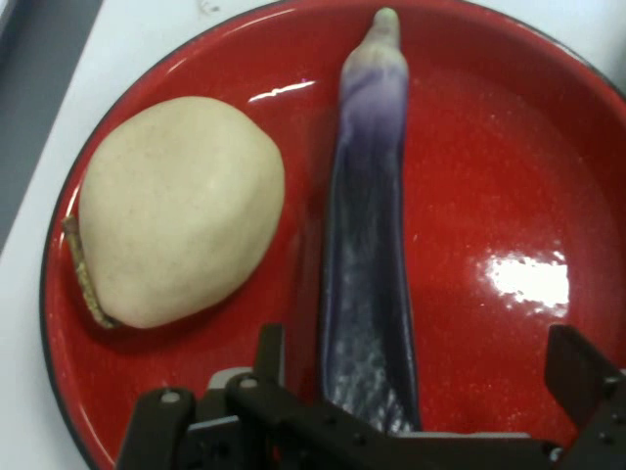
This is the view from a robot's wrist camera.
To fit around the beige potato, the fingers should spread 0.084 meters.
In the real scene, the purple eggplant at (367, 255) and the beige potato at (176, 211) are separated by 0.071 meters, point to point.
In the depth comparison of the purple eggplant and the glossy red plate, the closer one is the purple eggplant.
